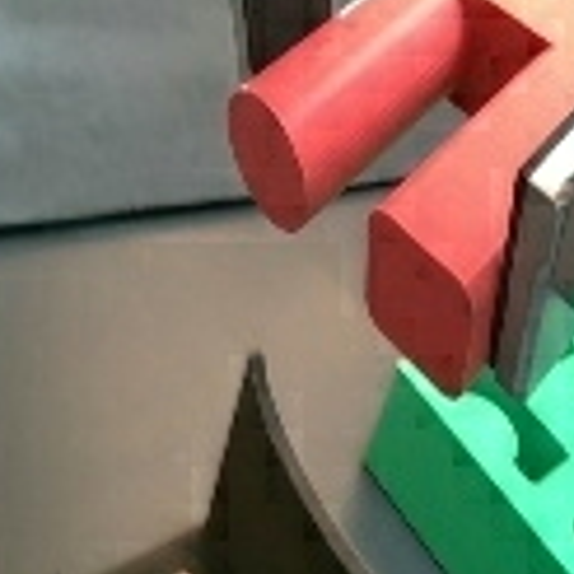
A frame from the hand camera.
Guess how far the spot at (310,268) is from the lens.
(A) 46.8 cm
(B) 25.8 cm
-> (A) 46.8 cm
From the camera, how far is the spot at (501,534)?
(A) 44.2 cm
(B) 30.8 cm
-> (B) 30.8 cm
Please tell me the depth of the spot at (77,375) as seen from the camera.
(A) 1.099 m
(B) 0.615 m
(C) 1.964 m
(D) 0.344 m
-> (D) 0.344 m
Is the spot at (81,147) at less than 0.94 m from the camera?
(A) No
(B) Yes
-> (B) Yes
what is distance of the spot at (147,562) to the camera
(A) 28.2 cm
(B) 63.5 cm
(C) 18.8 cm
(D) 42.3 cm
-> (A) 28.2 cm
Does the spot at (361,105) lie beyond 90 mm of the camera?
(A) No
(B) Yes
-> (B) Yes
